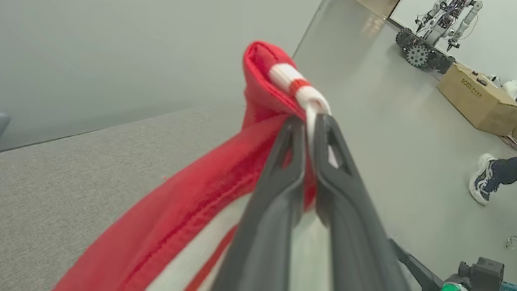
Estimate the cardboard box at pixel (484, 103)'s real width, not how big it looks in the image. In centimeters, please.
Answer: 36 cm
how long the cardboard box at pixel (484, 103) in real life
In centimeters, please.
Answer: 79 cm
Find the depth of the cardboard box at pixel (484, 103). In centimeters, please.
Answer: 285 cm
